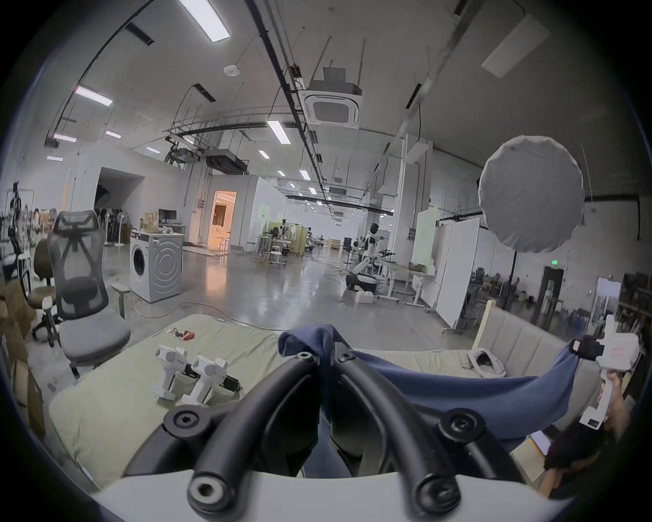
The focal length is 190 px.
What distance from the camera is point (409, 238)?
18.999 feet

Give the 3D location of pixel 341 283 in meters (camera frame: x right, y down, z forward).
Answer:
(0.386, 0.554, 4.866)

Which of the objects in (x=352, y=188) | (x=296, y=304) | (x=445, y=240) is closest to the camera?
(x=296, y=304)

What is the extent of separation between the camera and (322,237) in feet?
25.351

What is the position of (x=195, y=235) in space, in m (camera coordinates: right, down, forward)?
(-5.047, -1.047, 6.313)

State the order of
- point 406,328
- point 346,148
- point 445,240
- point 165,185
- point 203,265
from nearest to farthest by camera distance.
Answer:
point 406,328 → point 445,240 → point 203,265 → point 165,185 → point 346,148

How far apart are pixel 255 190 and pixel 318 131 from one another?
3285 mm

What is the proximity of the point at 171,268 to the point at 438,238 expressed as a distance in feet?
15.760

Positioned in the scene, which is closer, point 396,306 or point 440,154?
point 396,306

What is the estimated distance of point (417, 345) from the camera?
2081mm

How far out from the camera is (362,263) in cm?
424.0

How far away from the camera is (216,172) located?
6593mm

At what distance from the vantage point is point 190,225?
19.754ft

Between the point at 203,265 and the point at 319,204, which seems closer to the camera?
the point at 203,265

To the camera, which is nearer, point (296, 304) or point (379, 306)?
point (296, 304)

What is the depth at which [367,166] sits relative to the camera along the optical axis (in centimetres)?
758.8

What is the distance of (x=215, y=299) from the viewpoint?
8.095ft

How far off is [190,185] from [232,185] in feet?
5.607

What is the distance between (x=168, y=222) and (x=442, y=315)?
8.555 metres

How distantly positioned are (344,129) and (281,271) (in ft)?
17.796

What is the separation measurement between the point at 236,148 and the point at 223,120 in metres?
1.265

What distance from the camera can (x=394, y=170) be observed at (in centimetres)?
664.6

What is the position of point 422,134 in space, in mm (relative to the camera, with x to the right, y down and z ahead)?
(3229, -4281, 5024)
